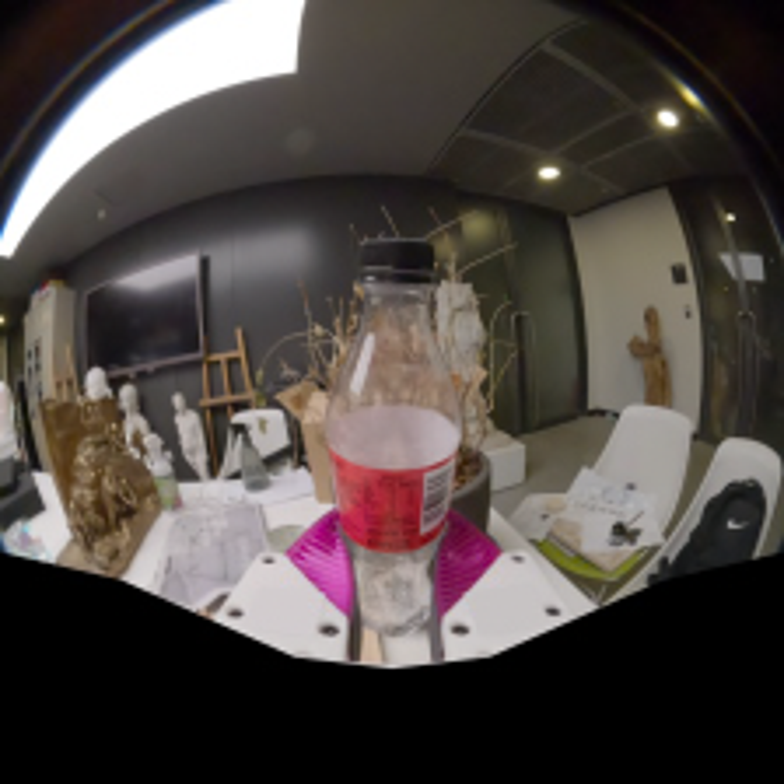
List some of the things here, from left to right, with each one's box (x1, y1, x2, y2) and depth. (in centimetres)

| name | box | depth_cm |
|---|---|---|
| white mannequin figurine | [144, 434, 172, 476] | 60.8 |
| white mannequin figurine | [172, 392, 210, 480] | 192.4 |
| wooden easel | [200, 329, 256, 472] | 211.9 |
| cardboard box | [301, 392, 336, 504] | 69.3 |
| gray plant pot | [452, 452, 490, 532] | 33.0 |

